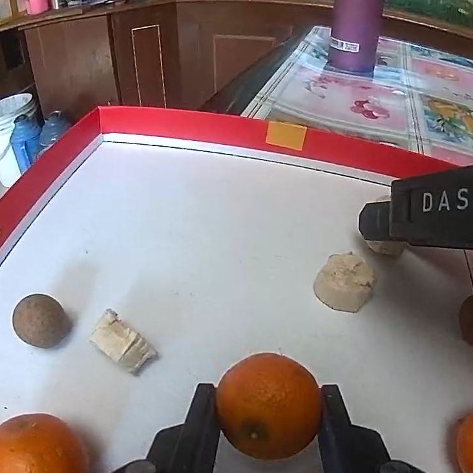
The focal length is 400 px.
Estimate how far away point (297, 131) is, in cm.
23.8
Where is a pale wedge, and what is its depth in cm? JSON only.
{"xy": [124, 350], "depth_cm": 13.3}
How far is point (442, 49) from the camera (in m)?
1.048
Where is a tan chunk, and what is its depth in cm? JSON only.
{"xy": [345, 282], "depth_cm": 16.9}
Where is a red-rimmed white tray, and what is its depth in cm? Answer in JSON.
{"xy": [40, 192], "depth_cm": 20.1}
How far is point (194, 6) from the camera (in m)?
1.109
